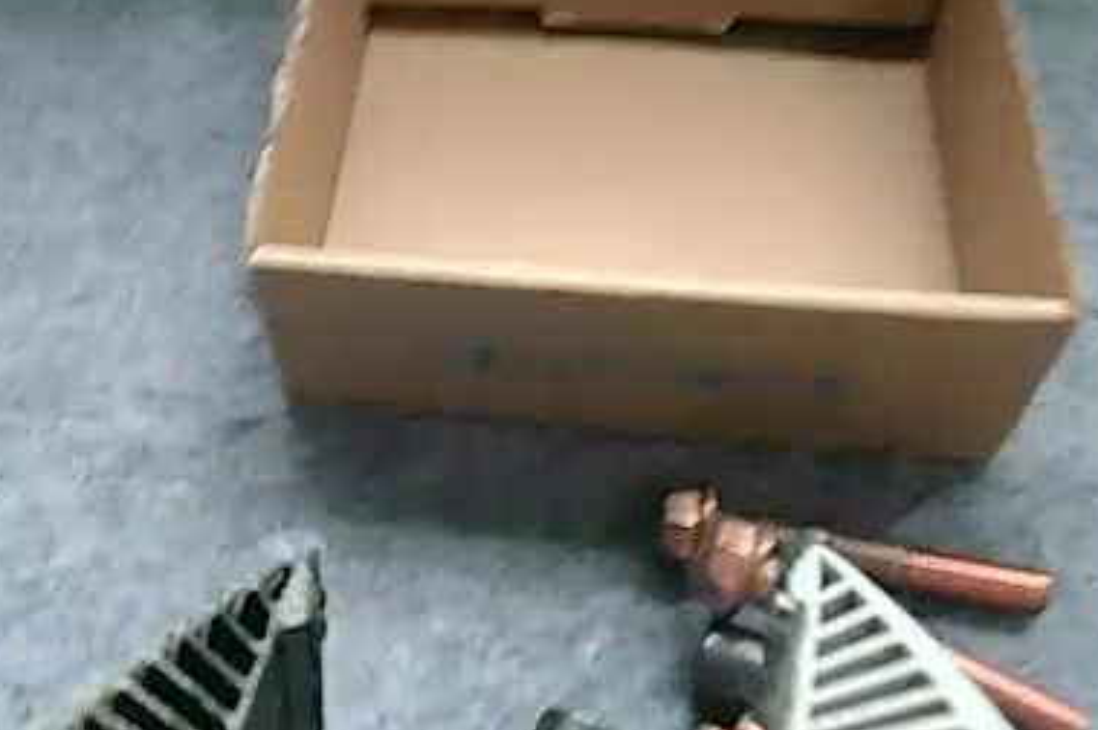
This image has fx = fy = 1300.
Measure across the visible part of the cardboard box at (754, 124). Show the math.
True span ≈ 15.6 cm
Opposite edges: (277, 88), (1040, 147)
Span in pixels = √((1040 - 277)² + (147 - 88)²) = 765 px
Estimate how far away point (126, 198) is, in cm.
33.2
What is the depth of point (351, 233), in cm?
31.7
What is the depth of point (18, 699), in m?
0.255
